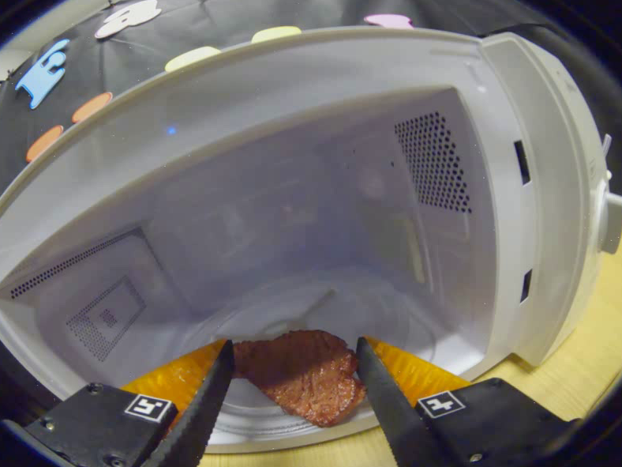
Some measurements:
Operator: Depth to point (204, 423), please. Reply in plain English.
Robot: Point (204, 423) has a depth from the camera of 64 mm.
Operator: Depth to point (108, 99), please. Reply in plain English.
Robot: Point (108, 99) has a depth from the camera of 389 mm.
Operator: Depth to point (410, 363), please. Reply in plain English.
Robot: Point (410, 363) has a depth from the camera of 102 mm.
